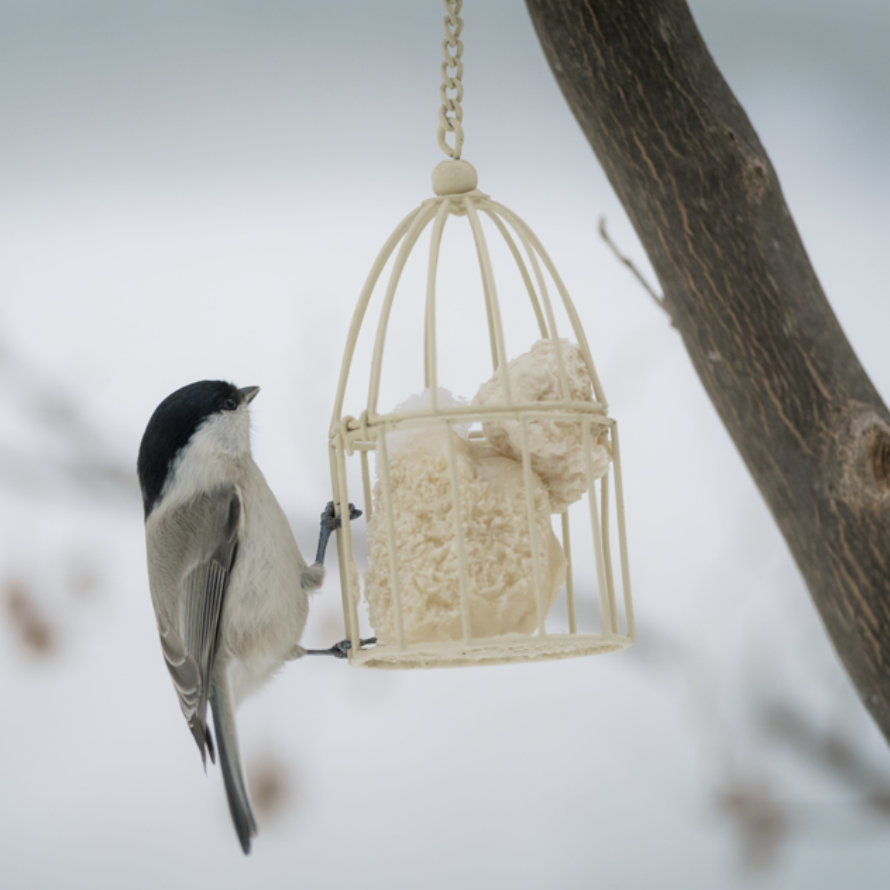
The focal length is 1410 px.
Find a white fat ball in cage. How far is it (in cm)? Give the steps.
Pixel: (439, 547)
Edge pixels: (413, 398), (488, 635)
Span in pixels = sqrt((488 - 413)^2 + (635 - 398)^2) = 249 px
Real span ≈ 5.8 cm
Depth = focal length * real span / span in pixels = 1410 * 5.8 / 249 = 32.8 cm
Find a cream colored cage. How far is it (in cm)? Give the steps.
Pixel: (481, 460)
Edge pixels: (464, 161), (494, 659)
Span in pixels = sqrt((494 - 464)^2 + (659 - 161)^2) = 499 px
Real span ≈ 11.5 cm
Depth = focal length * real span / span in pixels = 1410 * 11.5 / 499 = 32.5 cm
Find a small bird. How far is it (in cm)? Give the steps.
Pixel: (220, 567)
Edge pixels: (202, 381), (250, 849)
Span in pixels = sqrt((250 - 202)^2 + (849 - 381)^2) = 470 px
Real span ≈ 13.2 cm
Depth = focal length * real span / span in pixels = 1410 * 13.2 / 470 = 39.6 cm
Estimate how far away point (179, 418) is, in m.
0.394
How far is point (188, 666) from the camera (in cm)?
39.6
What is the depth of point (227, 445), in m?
0.400
